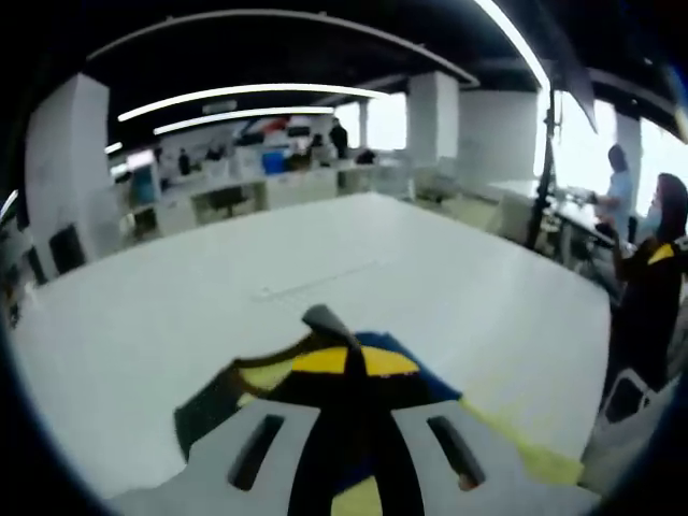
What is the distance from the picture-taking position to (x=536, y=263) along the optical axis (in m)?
0.500

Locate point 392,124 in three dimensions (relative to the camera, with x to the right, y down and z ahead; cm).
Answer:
(90.4, -282.9, 447.6)

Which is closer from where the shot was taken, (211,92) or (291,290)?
(291,290)

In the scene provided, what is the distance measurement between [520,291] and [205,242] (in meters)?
0.909

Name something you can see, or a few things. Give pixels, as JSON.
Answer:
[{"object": "person", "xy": [650, 290]}]

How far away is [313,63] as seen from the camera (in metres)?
3.137

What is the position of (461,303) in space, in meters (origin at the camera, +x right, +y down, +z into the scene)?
(0.207, 0.098, 0.391)

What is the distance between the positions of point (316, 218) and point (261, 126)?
5.416 meters

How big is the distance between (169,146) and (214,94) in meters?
2.147

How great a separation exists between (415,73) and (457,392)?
195.13 inches

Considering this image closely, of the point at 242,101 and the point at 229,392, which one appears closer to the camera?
the point at 229,392

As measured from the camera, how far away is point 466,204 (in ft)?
12.386

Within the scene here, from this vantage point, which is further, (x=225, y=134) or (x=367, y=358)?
(x=225, y=134)

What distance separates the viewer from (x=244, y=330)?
334 mm

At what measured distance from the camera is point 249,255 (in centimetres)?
57.6

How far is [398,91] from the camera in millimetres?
4051

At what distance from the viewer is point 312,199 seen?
238.6 centimetres

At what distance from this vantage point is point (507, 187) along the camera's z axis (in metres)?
1.809
